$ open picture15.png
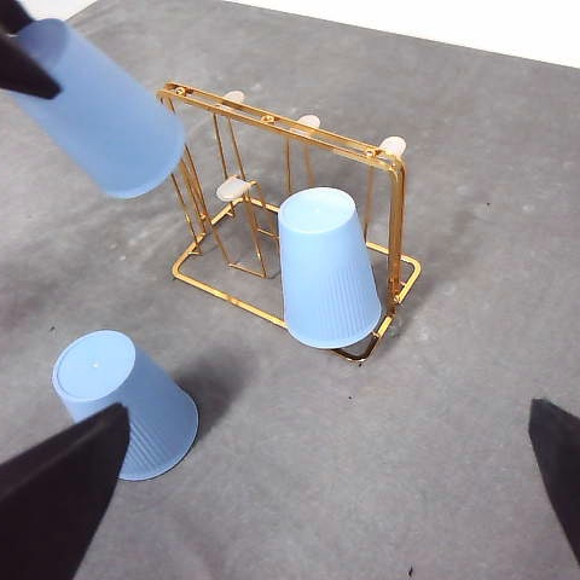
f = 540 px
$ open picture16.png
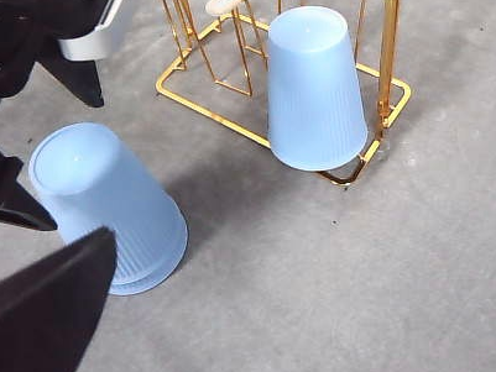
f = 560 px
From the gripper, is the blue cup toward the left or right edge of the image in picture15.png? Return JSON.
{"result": "left"}
